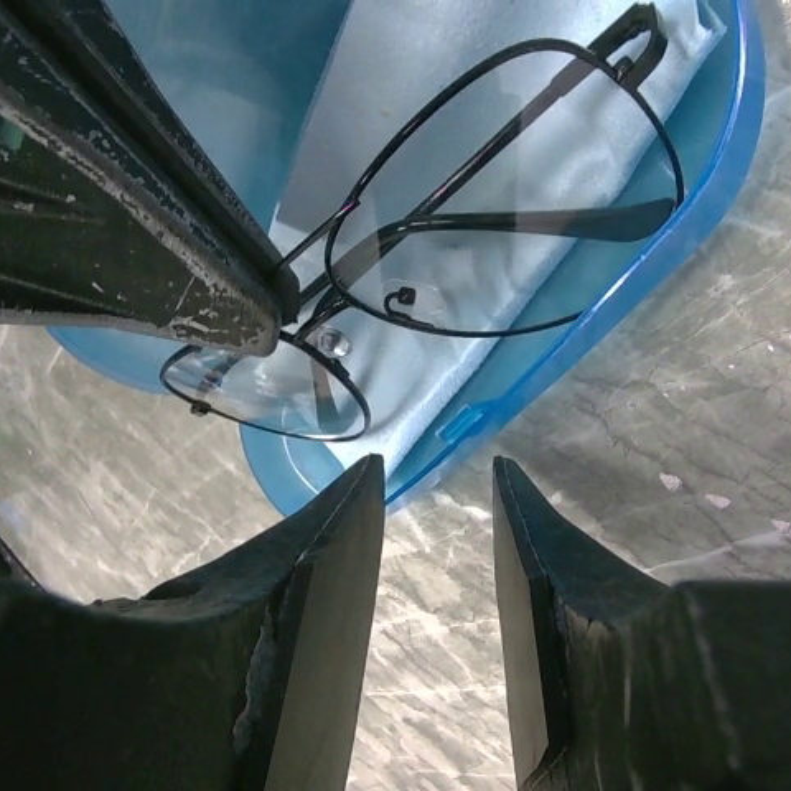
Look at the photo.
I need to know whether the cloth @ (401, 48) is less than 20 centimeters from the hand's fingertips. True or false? true
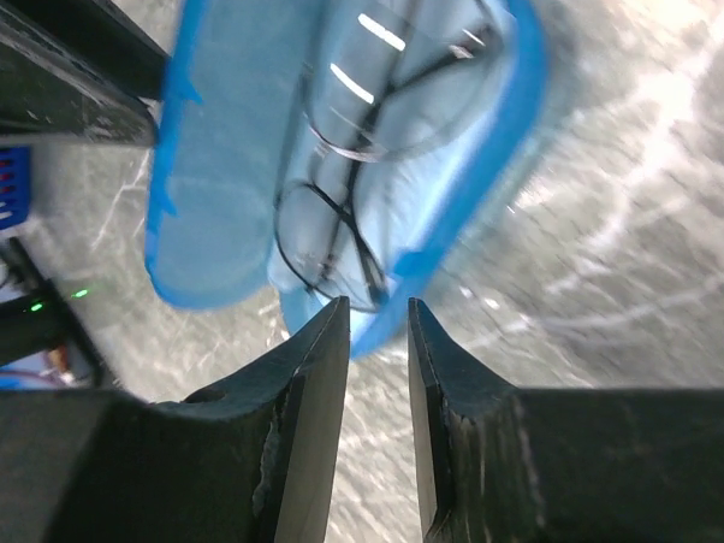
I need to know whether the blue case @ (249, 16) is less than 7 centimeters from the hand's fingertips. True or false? false
